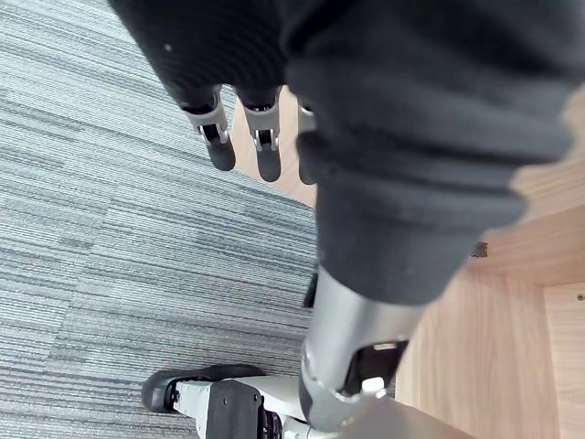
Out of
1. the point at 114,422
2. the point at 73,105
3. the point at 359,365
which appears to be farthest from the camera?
the point at 73,105

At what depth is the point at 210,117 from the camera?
0.144 meters

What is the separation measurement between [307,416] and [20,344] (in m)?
0.509

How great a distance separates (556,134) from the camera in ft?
0.146

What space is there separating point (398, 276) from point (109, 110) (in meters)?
0.670

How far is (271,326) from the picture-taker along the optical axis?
0.522 meters

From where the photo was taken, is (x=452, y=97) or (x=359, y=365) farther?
(x=359, y=365)

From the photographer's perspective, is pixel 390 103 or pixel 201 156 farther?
pixel 201 156

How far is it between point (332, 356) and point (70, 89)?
2.314 feet

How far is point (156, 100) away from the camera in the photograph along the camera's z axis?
0.580m

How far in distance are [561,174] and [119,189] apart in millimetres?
645

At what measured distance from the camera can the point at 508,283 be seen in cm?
63.8

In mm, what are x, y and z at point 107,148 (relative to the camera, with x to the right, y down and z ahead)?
(-362, -148, 520)

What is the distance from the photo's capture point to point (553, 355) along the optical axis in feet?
1.972

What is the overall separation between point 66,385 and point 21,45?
628 millimetres

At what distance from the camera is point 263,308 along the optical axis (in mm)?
528

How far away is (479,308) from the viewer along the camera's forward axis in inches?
23.40

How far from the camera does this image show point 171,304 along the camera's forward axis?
480 mm

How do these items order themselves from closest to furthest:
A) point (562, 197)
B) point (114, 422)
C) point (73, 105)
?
point (562, 197)
point (114, 422)
point (73, 105)

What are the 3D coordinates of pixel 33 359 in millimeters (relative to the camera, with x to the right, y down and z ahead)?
(-392, 195, 401)

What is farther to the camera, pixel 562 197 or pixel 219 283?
pixel 219 283

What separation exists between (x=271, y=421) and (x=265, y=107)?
22.1 cm

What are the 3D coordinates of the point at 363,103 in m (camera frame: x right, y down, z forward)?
(0.009, -0.018, 0.041)
